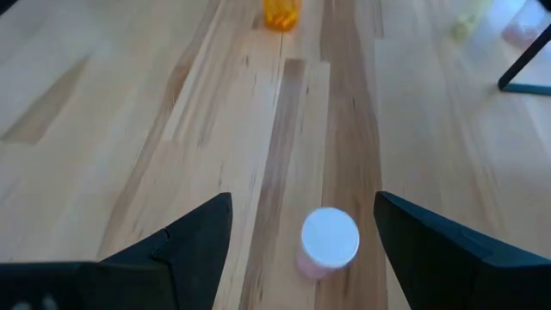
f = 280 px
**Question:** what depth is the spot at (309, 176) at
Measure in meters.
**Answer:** The camera is 0.206 m from the spot at (309, 176).

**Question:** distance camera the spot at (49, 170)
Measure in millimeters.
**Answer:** 205 mm or so.

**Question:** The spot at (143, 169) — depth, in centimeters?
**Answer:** Looks like 20.7 cm.

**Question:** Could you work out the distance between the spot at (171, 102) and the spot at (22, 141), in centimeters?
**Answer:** roughly 11.7 cm

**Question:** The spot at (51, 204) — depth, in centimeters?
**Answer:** 19.1 cm from the camera.

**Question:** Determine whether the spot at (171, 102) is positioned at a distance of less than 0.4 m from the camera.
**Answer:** yes

